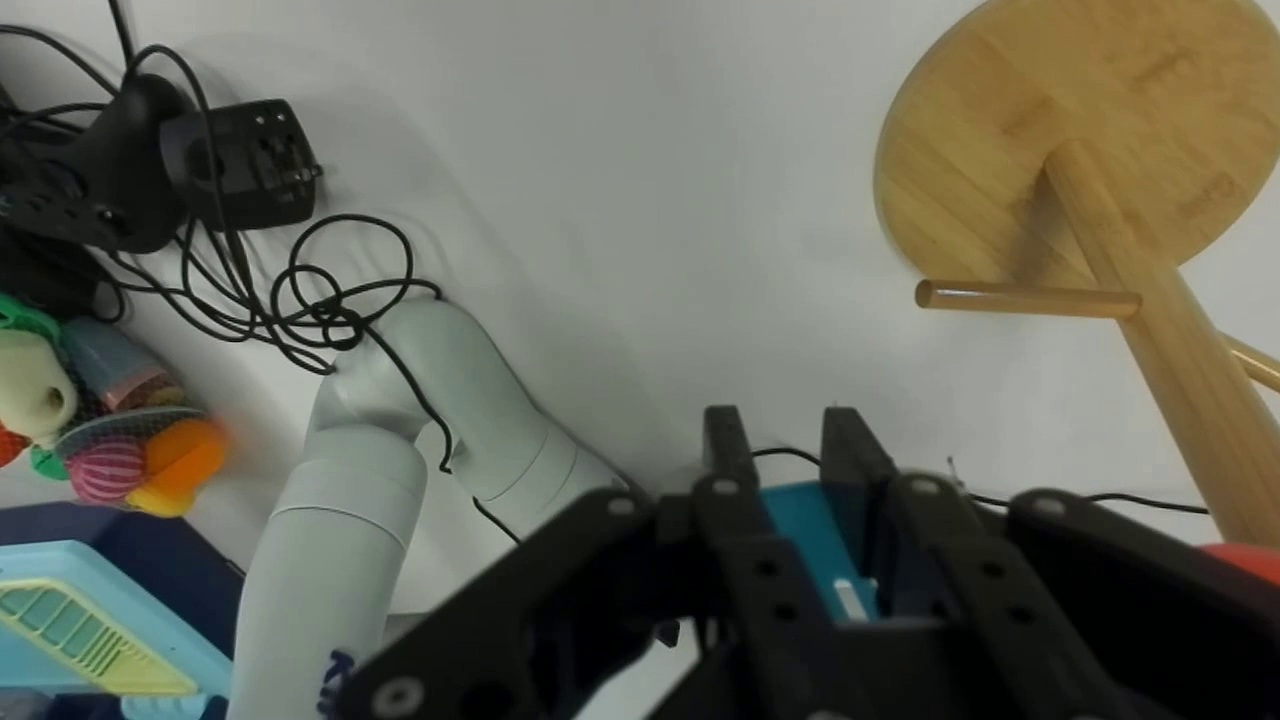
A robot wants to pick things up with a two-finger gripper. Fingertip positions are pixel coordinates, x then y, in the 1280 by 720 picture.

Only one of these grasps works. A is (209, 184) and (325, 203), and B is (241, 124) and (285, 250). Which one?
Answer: A

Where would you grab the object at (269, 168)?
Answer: [[212, 219], [305, 149]]

